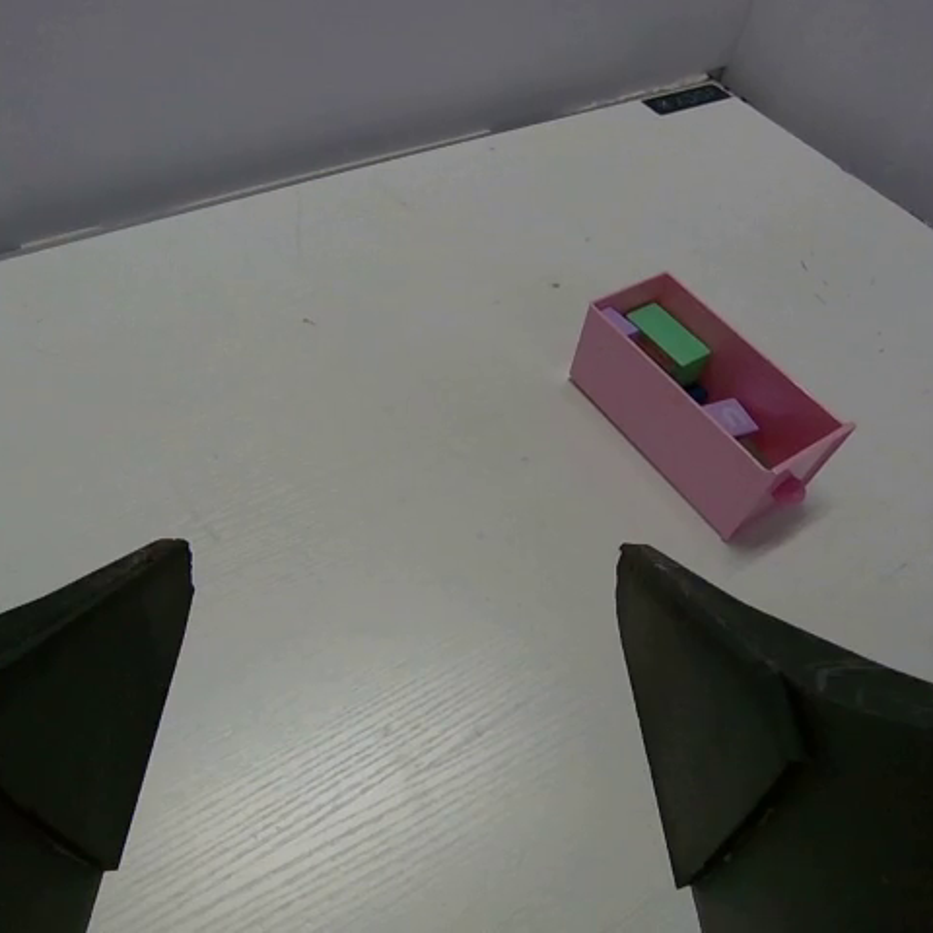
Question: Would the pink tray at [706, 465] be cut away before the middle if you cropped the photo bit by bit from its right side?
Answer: Yes

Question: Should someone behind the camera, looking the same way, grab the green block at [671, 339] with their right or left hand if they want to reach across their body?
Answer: Left

